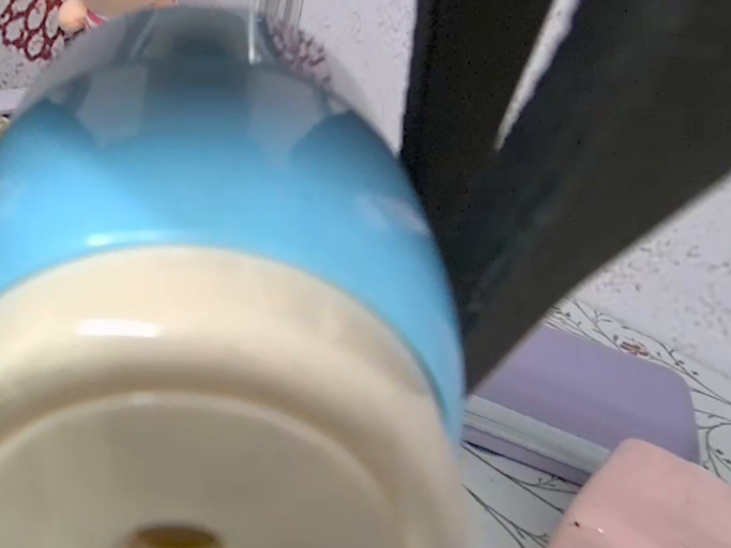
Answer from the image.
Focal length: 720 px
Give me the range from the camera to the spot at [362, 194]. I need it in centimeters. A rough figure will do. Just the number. 7
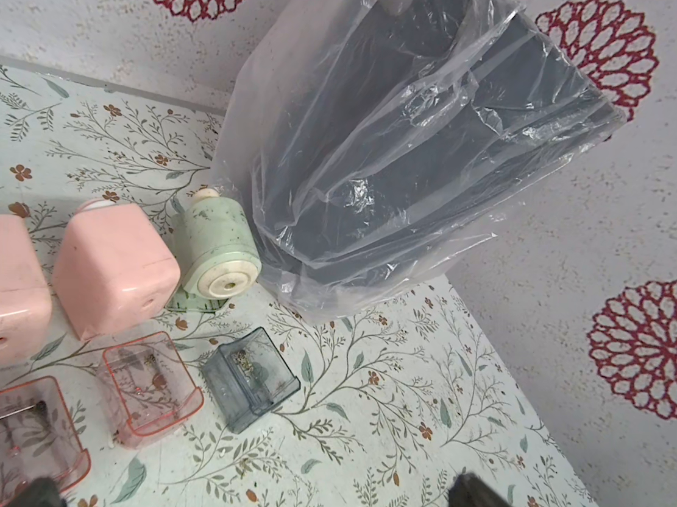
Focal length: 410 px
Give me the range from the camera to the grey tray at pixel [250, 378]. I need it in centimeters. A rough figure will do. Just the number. 32
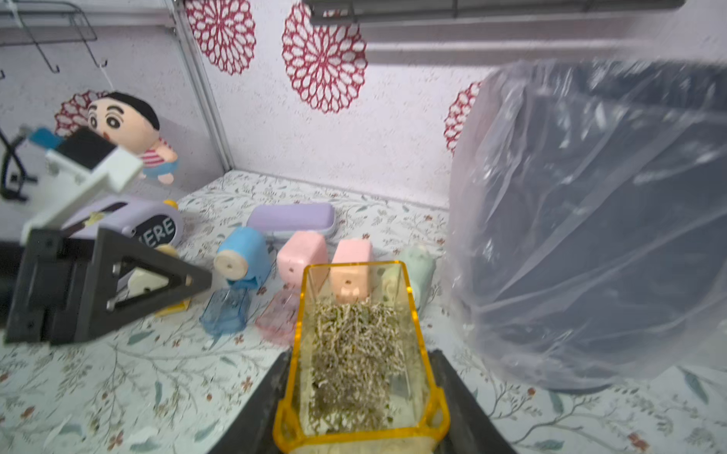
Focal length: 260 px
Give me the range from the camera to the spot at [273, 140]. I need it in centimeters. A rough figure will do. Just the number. 72
